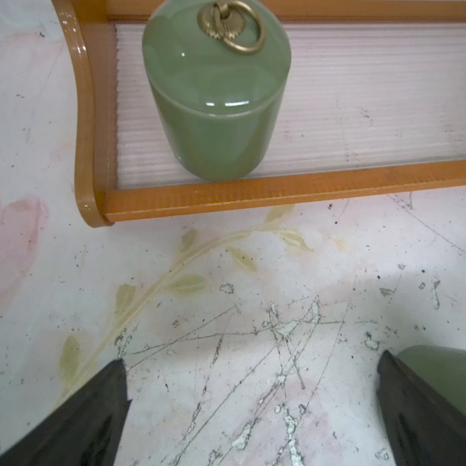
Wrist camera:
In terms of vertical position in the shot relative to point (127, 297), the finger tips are further down.
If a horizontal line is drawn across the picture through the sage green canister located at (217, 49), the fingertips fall below it.
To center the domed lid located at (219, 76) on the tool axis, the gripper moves 1.6 cm left and 9.1 cm up.
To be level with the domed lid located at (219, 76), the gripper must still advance 7.3 cm.
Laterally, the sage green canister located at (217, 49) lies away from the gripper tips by 1.7 cm left.
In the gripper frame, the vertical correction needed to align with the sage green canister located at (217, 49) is 10.1 cm up.
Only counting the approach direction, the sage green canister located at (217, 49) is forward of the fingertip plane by 7.6 cm.
